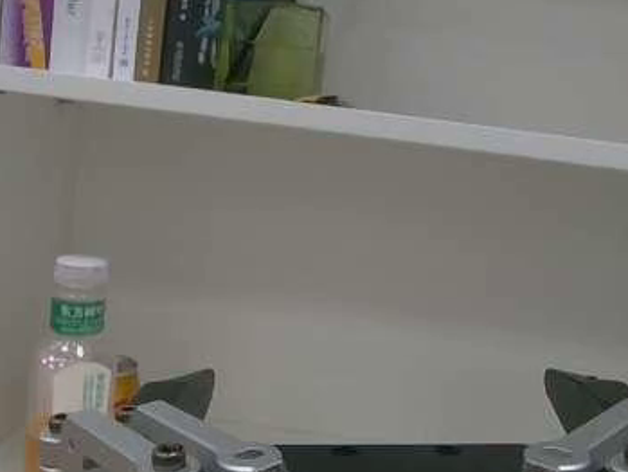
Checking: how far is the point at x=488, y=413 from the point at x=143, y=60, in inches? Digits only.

20.2

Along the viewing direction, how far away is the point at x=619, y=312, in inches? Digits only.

29.7

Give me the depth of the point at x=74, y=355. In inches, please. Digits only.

22.0

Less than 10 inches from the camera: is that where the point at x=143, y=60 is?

No.

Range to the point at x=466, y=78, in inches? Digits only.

28.9

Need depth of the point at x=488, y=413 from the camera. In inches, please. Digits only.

30.6

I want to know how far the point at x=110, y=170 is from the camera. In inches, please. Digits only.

30.4

